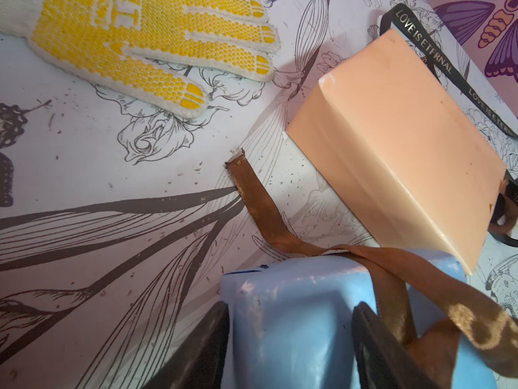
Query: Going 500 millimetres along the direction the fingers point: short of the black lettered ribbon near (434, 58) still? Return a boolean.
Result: False
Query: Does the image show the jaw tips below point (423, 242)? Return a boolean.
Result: True.
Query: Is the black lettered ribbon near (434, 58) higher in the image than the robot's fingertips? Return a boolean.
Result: True.
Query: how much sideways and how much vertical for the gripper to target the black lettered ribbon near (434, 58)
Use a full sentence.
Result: Lining up the fingers on the black lettered ribbon near (434, 58) means moving them 223 millimetres right and 107 millimetres up.
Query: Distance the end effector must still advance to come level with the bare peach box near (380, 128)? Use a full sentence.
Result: The approach depth from the fingertips to the bare peach box is about 97 millimetres.
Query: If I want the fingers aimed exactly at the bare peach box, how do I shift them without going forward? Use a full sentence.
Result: To line the gripper up with the bare peach box, it should move 64 millimetres right and 55 millimetres up.
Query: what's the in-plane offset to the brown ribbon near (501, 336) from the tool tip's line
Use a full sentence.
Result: Along its own axes, the gripper should go toward the brown ribbon near (501, 336) by 89 millimetres right and 5 millimetres down.
